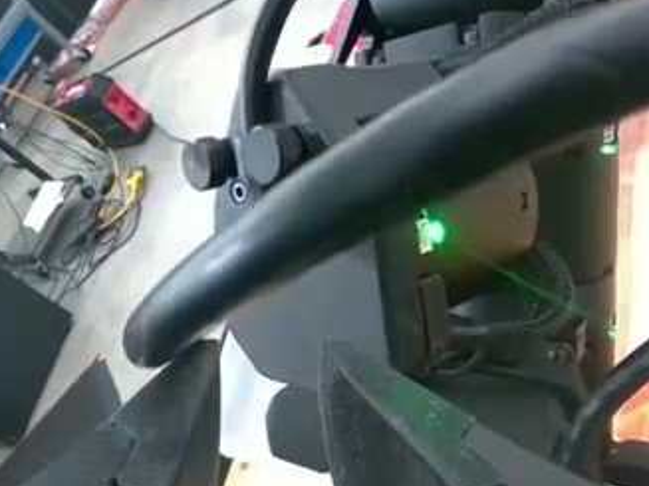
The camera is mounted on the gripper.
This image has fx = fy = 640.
The depth at the point at column 568, row 423 is 182 mm.
The point at column 483, row 358 lies at roughly 183 mm from the camera.
The distance between the lens and the point at column 449, row 431 is 75 mm.
The image puts the point at column 217, row 256 at a depth of 72 mm.
Comparing how far the point at column 129, row 290 and the point at column 455, row 467 are from the camera, the nearer is the point at column 455, row 467.
Measured from the camera, the point at column 0, row 415 is 2358 mm away.
